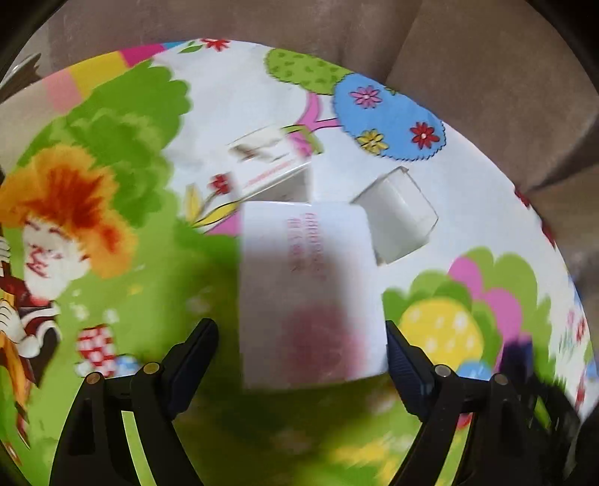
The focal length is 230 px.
1. Please tell me the depth of pixel (335, 334) as seen from the camera. Round it.
about 10 centimeters
2. Please tell me the depth of pixel (165, 179) as seen from the camera. Round it.
about 15 centimeters
3. Please tell me the depth of pixel (450, 198) as seen from the camera. Round it.
about 15 centimeters
4. Please tell me the depth of pixel (275, 358) as seen from the camera. Round it.
about 9 centimeters
5. Please tell me the depth of pixel (371, 143) as seen from the camera. Round it.
about 16 centimeters
6. Please tell me the depth of pixel (169, 271) as seen from the camera. Round it.
about 13 centimeters
7. I need to know: is pixel (256, 113) over 7.1 centimeters from the camera?
yes
8. Tell me how far it is between pixel (165, 179) and pixel (169, 271). Round it.
about 8 centimeters
